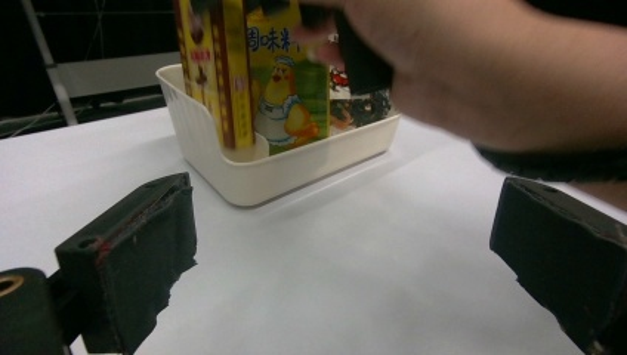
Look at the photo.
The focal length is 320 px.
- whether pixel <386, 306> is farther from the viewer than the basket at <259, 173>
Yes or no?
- no
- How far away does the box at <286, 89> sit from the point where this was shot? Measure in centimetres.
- The camera is separated from the box at <286, 89> by 27.2 centimetres.
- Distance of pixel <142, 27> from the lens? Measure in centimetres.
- The range from the camera to pixel <142, 27> is 159.3 centimetres.
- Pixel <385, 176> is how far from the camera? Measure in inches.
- Along the camera's viewing axis, pixel <385, 176> is 13.3 inches out.
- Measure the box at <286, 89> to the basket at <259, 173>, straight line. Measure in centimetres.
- The direct distance between the box at <286, 89> and the basket at <259, 173> works out to 7.7 centimetres.
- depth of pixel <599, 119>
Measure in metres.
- The depth of pixel <599, 119> is 0.114 metres.
